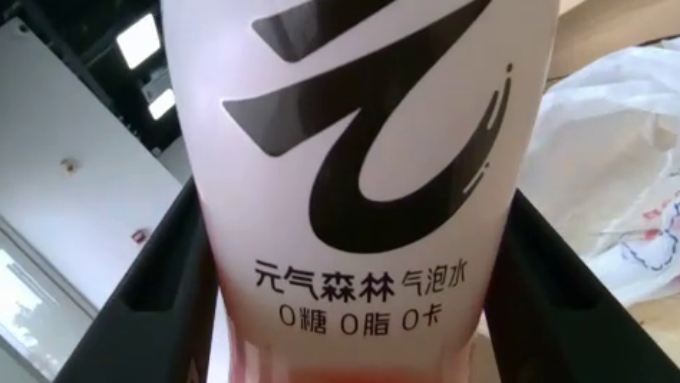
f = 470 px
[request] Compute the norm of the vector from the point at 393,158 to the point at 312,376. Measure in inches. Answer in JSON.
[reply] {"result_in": 1.9}
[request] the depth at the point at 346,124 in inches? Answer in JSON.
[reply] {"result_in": 2.5}
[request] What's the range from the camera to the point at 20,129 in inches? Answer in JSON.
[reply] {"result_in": 113.9}
